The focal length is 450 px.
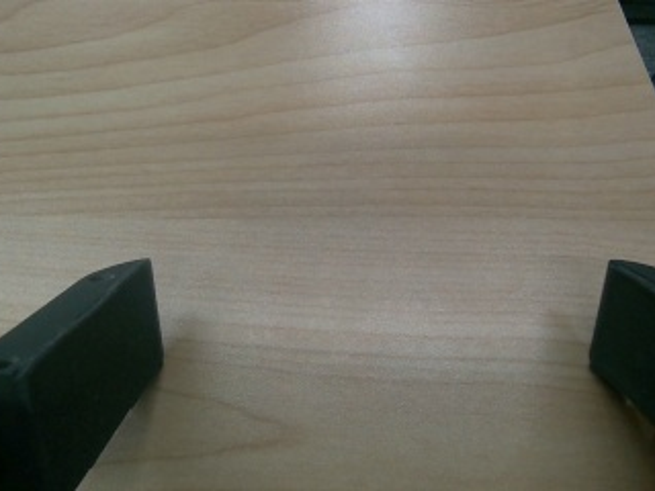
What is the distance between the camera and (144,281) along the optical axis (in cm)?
7.7

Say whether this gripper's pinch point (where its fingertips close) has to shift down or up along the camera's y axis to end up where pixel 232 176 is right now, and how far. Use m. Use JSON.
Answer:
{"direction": "up", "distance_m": 0.025}

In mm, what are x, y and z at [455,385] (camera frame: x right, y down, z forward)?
(27, 29, 93)

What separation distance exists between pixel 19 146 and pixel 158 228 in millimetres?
51

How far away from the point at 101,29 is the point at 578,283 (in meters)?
0.161

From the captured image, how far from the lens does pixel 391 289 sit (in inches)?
4.05

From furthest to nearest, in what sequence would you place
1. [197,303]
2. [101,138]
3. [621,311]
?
1. [101,138]
2. [197,303]
3. [621,311]

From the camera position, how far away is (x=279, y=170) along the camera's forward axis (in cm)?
11.9

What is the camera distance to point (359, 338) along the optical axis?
0.098 metres

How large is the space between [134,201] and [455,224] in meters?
0.082

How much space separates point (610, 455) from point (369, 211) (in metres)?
0.073

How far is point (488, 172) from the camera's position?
4.62 inches

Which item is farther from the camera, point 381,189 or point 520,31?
point 520,31

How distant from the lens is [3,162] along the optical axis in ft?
0.400

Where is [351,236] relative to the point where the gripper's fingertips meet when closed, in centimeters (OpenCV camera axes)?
(-0.5, -0.9, -0.3)

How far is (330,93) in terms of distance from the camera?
0.131m

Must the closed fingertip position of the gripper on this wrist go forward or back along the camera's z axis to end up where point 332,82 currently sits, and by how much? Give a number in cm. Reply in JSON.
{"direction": "forward", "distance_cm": 2.1}

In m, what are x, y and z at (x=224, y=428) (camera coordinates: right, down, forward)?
(-0.021, 0.037, 0.090)

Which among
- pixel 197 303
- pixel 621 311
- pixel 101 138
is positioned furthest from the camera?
pixel 101 138

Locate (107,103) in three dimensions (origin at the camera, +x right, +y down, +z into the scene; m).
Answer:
(-0.064, -0.042, 0.131)

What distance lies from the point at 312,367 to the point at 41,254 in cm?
7.2

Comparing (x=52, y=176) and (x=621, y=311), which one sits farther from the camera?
(x=52, y=176)

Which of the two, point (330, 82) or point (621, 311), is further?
point (330, 82)

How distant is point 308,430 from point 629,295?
64mm

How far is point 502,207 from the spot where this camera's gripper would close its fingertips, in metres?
0.037

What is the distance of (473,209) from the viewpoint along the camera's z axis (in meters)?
0.112

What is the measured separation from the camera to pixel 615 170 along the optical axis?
0.117m
